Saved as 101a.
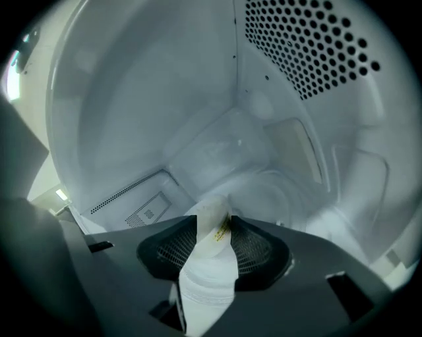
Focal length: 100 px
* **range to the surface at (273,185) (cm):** 15.1
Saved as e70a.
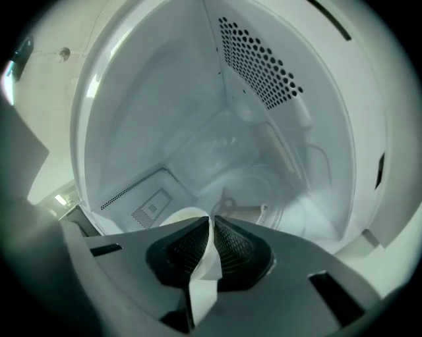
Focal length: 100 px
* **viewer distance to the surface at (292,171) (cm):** 9.5
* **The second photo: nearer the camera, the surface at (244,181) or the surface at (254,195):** surface at (254,195)
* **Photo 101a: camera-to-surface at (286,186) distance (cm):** 12.7
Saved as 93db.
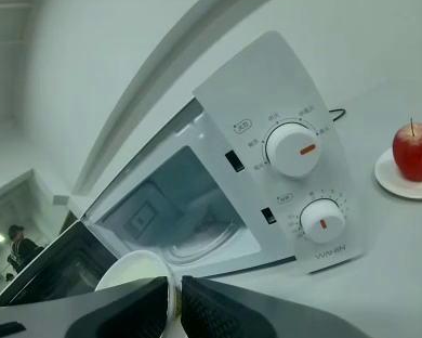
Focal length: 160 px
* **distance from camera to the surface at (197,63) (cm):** 88.8
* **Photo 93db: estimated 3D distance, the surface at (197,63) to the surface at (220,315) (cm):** 107.1
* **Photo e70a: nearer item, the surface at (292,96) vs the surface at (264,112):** surface at (292,96)
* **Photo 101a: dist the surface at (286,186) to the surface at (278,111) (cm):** 11.0
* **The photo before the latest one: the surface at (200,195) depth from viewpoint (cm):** 34.9
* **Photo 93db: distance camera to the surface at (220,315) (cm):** 6.2
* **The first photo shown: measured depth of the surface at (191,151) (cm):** 28.4
